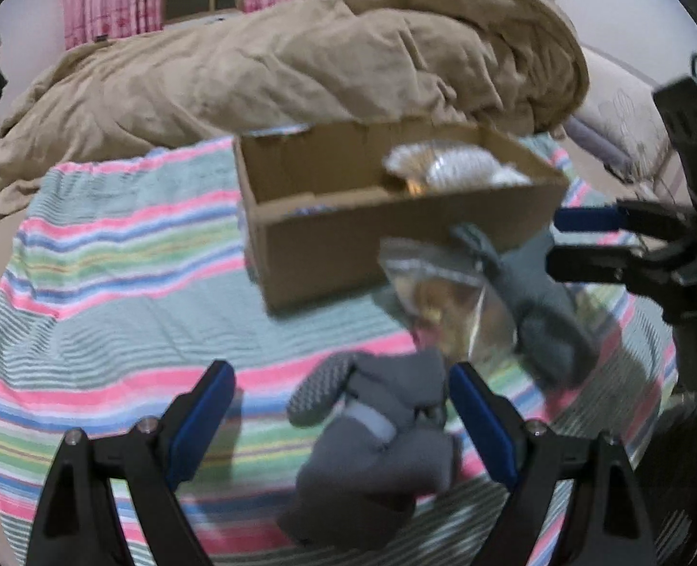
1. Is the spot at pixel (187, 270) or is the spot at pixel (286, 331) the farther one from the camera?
The spot at pixel (187, 270)
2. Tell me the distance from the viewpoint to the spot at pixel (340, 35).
Roughly 29.0 centimeters
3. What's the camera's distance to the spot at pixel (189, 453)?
Roughly 6.7 centimeters
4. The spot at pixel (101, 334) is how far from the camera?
Roughly 13.0 centimeters
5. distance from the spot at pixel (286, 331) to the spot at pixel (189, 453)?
Roughly 9.4 centimeters
